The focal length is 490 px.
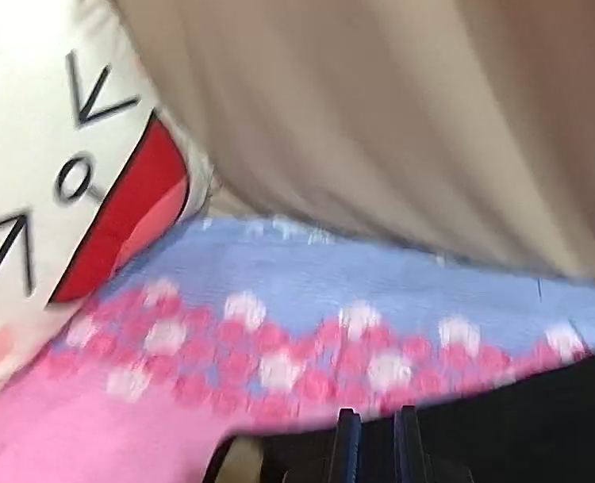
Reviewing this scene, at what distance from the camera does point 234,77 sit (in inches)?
15.95

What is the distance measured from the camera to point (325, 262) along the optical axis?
48.2 cm

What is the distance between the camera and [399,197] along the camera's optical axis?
0.435m

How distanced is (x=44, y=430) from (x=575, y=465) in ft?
1.283

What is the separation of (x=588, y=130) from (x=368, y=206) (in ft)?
0.690

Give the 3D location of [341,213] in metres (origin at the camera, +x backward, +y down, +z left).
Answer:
(-0.476, -0.027, -0.042)

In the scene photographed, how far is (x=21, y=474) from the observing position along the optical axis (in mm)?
293

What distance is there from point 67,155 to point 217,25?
0.155 meters

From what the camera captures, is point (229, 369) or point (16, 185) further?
point (229, 369)

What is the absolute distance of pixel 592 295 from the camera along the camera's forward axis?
43.8 centimetres

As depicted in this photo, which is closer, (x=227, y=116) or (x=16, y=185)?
(x=16, y=185)

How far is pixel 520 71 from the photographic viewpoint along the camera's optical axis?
31.2 cm

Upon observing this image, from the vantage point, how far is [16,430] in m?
0.326

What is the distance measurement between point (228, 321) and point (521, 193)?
10.86 inches

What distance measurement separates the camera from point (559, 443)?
28.4 centimetres

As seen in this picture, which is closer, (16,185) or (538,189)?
(16,185)

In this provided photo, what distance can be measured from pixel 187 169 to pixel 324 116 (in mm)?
144

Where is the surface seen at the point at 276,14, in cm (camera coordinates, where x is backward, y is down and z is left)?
(-35.2, -17.5, 2.2)

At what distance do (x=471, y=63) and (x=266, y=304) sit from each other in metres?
0.265

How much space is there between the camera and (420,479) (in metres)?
0.084

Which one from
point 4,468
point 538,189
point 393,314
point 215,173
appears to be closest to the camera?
point 4,468

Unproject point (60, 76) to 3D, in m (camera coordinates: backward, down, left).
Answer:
(-0.333, -0.129, 0.184)

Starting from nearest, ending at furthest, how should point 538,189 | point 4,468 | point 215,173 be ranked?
point 4,468 < point 538,189 < point 215,173
